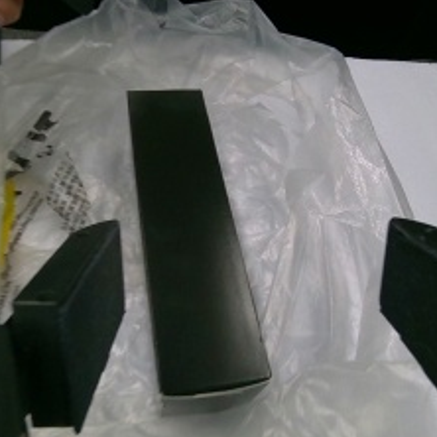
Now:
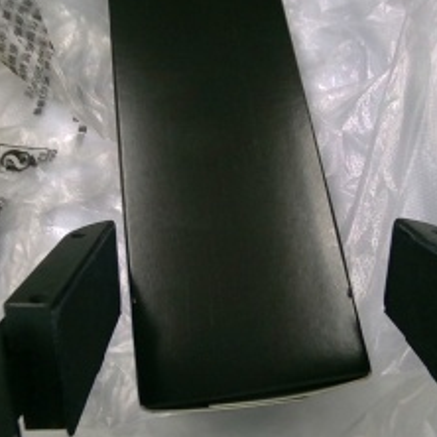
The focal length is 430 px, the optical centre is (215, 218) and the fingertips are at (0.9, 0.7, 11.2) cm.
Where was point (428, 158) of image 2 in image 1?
[308, 277]
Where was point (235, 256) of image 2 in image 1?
[205, 319]
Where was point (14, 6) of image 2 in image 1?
[68, 179]
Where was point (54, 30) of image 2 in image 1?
[88, 192]
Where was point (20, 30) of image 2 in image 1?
[70, 192]
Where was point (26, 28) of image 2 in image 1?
[74, 191]
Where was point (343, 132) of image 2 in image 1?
[261, 259]
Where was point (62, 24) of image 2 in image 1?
[90, 187]
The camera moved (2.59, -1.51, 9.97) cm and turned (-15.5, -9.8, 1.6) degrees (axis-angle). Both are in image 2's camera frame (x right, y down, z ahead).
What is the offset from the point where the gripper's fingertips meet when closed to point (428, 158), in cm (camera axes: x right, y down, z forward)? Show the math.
Same point in image 1: (308, 277)
Lens distortion: small
Corrected for the turn = (308, 277) rotated by (15.5, 9.8, -1.6) degrees = (389, 156)
Parallax in x = 389 - 428 = -39 px
Pixels from centre = 389 - 215 = 174 px
Depth = (focal length · move right - pixels from centre · move ahead) / parallax = (430 · 2.59 - 174 · 9.97) / (-39) = (1113.7 - 1734.78) / (-39) = -621.08 / (-39) = 15.9 cm
Right of the camera = (x - centre x) · depth / focal length = (428 - 215) · 15.9 / 430 = 7.9 cm
Down from the camera = (y - centre y) · depth / focal length = (158 - 218) · 15.9 / 430 = -2.2 cm
Offset = (right, down, depth) - fingertips = (7.9, -2.2, 15.9) - (0.9, 0.7, 11.2) = (7.0, -2.9, 4.7) cm
Would the fingertips close on that exact spot? no
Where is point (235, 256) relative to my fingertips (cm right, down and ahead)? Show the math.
Same point in image 1: (205, 319)
Lens distortion: small
Corrected for the turn = (205, 319) rotated by (15.5, 9.8, -1.6) degrees = (280, 200)
Parallax in y = 200 - 256 = -56 px
Pixels from centre = 200 - 218 = -18 px
Depth = (focal length · move down - pixels from centre · move ahead) / parallax = (430 · (-1.51) - (-18) · 9.97) / (-56) = (-649.3 - (-179.46)) / (-56) = -469.84 / (-56) = 8.4 cm
Right of the camera = (x - centre x) · depth / focal length = (235 - 215) · 8.4 / 430 = 0.4 cm
Down from the camera = (y - centre y) · depth / focal length = (256 - 218) · 8.4 / 430 = 0.7 cm
Offset = (right, down, depth) - fingertips = (0.4, 0.7, 8.4) - (0.9, 0.7, 11.2) = (-0.5, 0.0, -2.8) cm
Would the fingertips close on that exact spot? maybe
